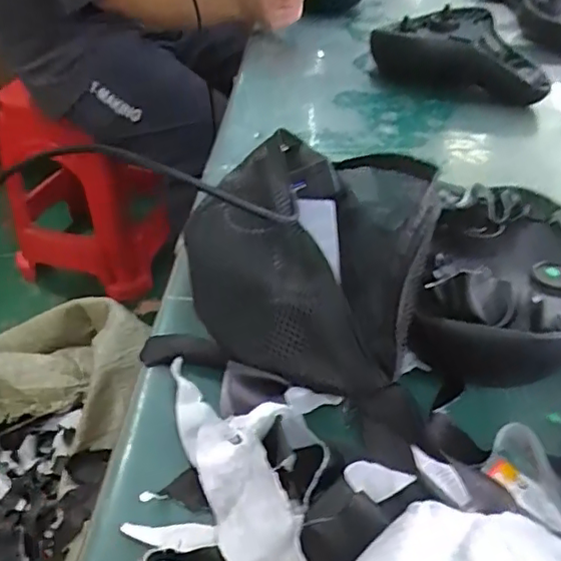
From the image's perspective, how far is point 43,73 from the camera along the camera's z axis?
3.959ft

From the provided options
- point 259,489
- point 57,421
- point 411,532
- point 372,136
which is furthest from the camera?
point 57,421

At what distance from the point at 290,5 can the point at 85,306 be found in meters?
0.552

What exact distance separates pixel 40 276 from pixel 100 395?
43.50 inches

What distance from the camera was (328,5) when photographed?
3.204 ft

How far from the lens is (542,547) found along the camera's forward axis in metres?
0.282

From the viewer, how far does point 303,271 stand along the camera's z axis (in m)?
0.398

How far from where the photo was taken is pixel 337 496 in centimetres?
31.0

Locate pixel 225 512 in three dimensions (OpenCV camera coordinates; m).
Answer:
(-0.030, 0.129, 0.324)

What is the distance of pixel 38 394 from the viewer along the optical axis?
79.3 cm

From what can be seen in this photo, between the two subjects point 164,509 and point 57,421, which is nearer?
point 164,509

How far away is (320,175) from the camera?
0.498 metres

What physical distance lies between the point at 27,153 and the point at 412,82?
126.5 centimetres

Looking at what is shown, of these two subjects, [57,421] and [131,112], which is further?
[131,112]

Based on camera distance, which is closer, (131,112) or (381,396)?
(381,396)

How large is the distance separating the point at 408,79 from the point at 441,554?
27.27 inches

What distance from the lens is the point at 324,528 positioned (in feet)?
0.987

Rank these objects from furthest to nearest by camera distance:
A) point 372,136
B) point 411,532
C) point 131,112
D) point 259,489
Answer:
point 131,112 → point 372,136 → point 259,489 → point 411,532

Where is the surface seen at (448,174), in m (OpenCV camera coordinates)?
(0.190, -0.120, 0.656)

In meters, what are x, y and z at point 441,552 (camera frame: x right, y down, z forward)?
(0.076, 0.128, 0.275)

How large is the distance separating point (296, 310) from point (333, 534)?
0.474 ft

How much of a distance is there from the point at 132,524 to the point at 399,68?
71.5cm

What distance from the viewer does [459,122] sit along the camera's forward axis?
2.400ft
